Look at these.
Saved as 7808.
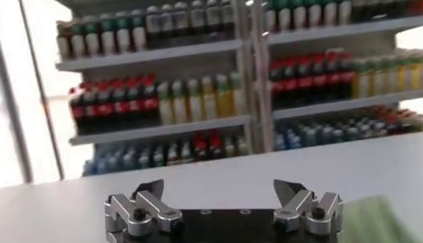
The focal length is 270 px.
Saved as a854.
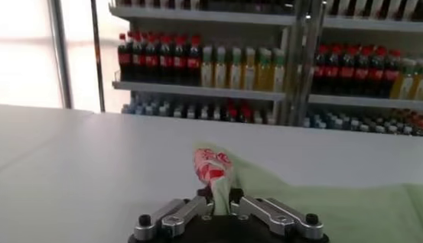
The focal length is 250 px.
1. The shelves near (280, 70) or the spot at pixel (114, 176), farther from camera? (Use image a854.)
shelves near (280, 70)
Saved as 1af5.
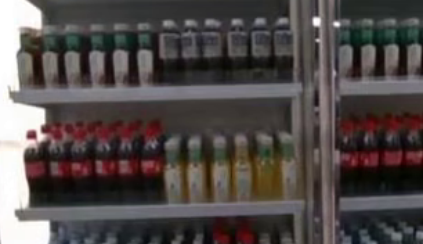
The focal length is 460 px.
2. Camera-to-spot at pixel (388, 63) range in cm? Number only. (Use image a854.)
123
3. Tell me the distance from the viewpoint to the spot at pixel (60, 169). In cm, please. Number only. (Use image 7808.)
122
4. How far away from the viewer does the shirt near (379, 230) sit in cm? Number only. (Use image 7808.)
32
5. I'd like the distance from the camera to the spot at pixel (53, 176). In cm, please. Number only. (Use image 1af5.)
138
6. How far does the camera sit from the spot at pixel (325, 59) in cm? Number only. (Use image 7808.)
134
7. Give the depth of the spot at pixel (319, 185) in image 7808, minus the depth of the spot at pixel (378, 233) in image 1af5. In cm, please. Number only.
-102
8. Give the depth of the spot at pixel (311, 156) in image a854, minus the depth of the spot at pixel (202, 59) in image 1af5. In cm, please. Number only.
-96
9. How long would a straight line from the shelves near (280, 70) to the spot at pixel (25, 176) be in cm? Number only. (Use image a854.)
112
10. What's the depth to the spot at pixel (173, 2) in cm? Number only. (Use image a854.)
120
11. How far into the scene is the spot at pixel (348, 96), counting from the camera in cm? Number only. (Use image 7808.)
136
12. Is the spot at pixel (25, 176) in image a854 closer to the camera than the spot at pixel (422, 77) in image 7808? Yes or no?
Yes
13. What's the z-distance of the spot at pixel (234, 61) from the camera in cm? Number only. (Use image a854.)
124
